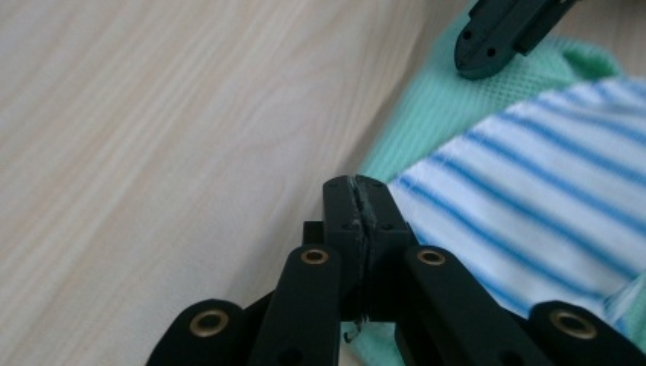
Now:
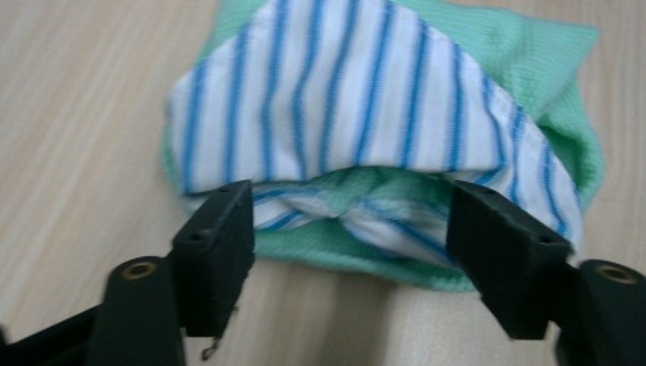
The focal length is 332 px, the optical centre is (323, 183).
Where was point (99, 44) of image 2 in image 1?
[176, 58]
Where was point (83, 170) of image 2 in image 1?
[139, 172]
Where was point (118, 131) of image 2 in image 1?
[178, 141]
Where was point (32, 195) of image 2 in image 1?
[90, 189]
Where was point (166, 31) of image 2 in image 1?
[239, 54]
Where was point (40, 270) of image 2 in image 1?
[82, 262]
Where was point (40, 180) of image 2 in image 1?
[99, 175]
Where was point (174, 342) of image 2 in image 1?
on the gripper
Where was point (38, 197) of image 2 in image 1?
[95, 191]
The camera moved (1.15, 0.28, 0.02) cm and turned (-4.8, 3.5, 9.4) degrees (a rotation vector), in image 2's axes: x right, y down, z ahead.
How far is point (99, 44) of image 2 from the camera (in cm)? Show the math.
In image 1: (176, 58)
Lens distortion: small
With the camera's turn undone = (176, 58) rotated by (4.8, -3.5, -9.4) degrees = (123, 50)
Shift in x = 123 − 99 = 24 px
Pixels from centre = 123 − 323 = -200 px
Depth = (focal length × move right − pixels from centre × move ahead) / shift = (332 × 1.15 − (-200) × 0.02) / 24 = (381.8 − (-4)) / 24 = 385.8 / 24 = 16.1 cm
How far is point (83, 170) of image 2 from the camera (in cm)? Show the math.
In image 1: (139, 172)
Lens distortion: small
With the camera's turn undone = (139, 172) rotated by (4.8, -3.5, -9.4) degrees = (109, 176)
Shift in x = 109 − 83 = 26 px
Pixels from centre = 109 − 323 = -214 px
Depth = (focal length × move right − pixels from centre × move ahead) / shift = (332 × 1.15 − (-214) × 0.02) / 26 = (381.8 − (-4.28)) / 26 = 386.08 / 26 = 14.8 cm
